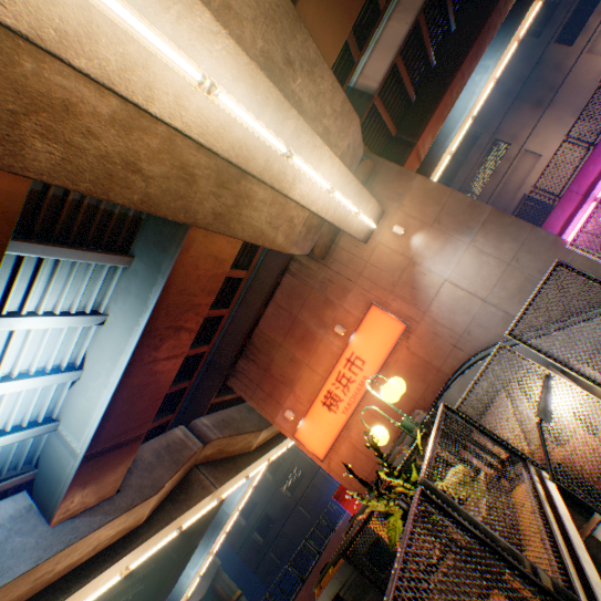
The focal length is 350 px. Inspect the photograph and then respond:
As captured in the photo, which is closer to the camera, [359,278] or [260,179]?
[260,179]

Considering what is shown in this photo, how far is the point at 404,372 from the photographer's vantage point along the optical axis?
13.6 meters

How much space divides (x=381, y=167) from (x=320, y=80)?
6957 mm

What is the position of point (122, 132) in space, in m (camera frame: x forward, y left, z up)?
(5.15, 2.56, 2.43)

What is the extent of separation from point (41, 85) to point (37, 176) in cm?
108

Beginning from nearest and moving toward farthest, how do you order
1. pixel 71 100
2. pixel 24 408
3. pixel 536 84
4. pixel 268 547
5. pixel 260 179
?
pixel 71 100 → pixel 260 179 → pixel 24 408 → pixel 536 84 → pixel 268 547

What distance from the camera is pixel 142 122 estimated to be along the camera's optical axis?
208 inches

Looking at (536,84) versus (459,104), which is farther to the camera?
(536,84)

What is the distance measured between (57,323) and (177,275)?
9.50 ft

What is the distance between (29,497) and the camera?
423 inches

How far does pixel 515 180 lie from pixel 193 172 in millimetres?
36847

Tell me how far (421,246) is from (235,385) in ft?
34.5

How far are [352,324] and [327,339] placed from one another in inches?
51.0

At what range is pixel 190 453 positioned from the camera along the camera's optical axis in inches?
600

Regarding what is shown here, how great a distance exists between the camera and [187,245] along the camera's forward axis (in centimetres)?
859

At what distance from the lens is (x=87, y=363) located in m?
9.86

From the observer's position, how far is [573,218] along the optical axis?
14568 millimetres

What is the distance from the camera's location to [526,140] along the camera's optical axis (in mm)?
33050

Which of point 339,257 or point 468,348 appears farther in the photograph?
point 339,257

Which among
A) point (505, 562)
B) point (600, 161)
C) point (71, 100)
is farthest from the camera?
point (600, 161)

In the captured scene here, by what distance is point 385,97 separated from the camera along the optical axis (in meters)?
15.8

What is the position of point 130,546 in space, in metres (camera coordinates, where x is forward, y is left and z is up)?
(12.29, 5.68, -8.22)

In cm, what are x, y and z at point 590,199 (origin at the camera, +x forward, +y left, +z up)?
(1432, -1219, 424)
